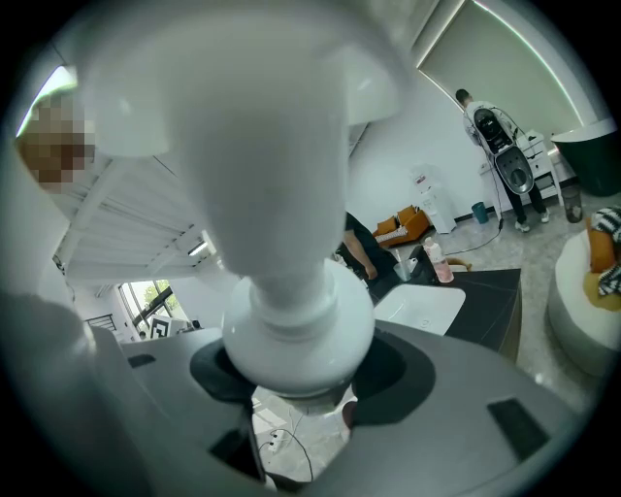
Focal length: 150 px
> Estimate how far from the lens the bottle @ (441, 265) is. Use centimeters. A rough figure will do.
48 cm
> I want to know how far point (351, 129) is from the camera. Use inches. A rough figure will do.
106 in
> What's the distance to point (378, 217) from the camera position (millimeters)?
3990 mm
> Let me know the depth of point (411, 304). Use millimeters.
631 mm
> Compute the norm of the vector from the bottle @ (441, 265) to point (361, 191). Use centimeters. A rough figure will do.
401 cm
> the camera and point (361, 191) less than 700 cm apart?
yes
